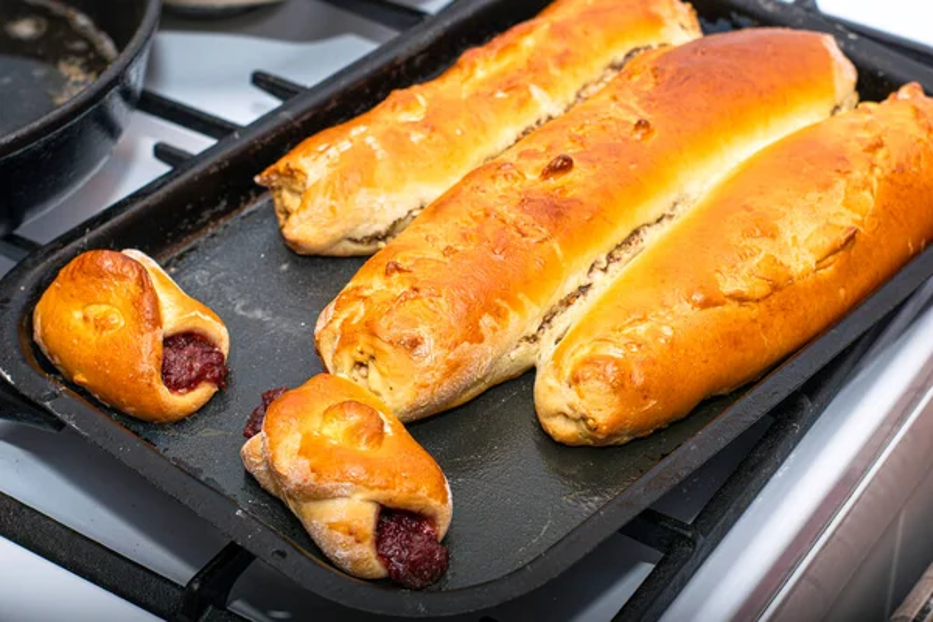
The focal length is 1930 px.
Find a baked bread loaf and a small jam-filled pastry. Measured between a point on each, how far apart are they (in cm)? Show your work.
Baked bread loaf: pixel (568, 216), depth ≈ 82.8 cm
Small jam-filled pastry: pixel (352, 479), depth ≈ 72.1 cm
Gap across the image ≈ 13.5 cm
Depth gap = 82.8 - 72.1 = 10.7 cm
Total distance = √(gap across the image² + depth gap²) = √(13.5² + 10.7²) = 17.2 cm
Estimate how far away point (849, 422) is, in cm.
81.7
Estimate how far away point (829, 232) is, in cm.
82.9
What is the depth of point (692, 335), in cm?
79.2
